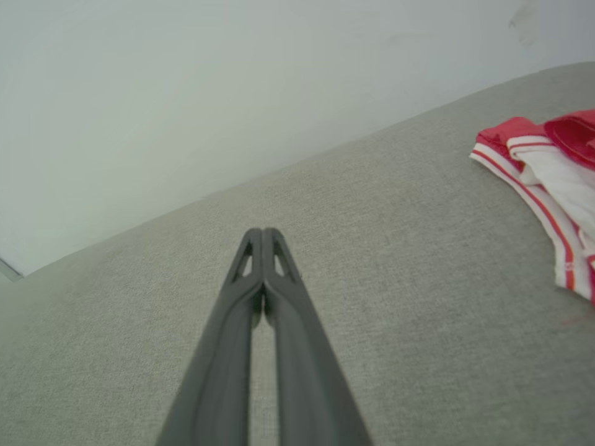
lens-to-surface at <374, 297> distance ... 21.4 cm.
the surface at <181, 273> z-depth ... 31.6 cm.
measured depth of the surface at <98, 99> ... 56.3 cm.
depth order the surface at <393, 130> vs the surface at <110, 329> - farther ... The surface at <393, 130>.
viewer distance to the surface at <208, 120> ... 59.3 cm.
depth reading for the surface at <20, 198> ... 69.1 cm.
